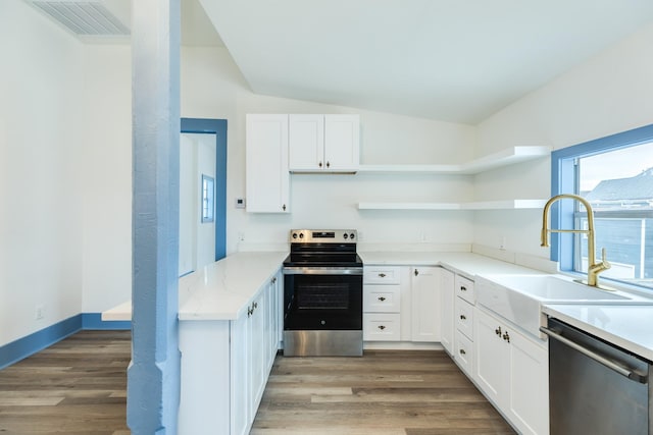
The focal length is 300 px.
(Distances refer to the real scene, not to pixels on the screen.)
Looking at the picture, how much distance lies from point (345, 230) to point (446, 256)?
3.52ft

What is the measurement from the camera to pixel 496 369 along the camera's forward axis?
186 centimetres

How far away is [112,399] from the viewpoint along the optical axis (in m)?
2.09

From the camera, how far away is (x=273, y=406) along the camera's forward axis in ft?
6.60

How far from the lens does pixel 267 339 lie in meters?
2.19

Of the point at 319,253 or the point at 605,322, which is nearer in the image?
the point at 605,322

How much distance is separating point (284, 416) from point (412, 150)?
2.83m

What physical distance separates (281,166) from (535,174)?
2.25m

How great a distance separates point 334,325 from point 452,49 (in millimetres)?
2371

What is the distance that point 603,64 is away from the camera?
5.82 feet

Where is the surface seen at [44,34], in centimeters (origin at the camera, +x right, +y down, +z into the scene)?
(-265, -172, 277)

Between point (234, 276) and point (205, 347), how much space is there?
673 mm

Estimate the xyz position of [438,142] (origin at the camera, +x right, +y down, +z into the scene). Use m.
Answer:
(1.28, -0.87, 3.39)

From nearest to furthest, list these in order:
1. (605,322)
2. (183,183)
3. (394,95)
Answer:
(605,322)
(394,95)
(183,183)

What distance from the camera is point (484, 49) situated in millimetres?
1952

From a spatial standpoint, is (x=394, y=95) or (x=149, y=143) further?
(x=394, y=95)

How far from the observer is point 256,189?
10.00 feet

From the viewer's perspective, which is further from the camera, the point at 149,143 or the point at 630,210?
the point at 630,210

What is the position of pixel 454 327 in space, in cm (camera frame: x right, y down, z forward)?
(108, 93, 248)

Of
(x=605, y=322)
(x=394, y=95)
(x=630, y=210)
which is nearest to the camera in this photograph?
(x=605, y=322)

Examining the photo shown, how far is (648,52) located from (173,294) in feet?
8.73

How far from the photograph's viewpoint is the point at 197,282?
187 cm

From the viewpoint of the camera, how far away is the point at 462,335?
2346mm
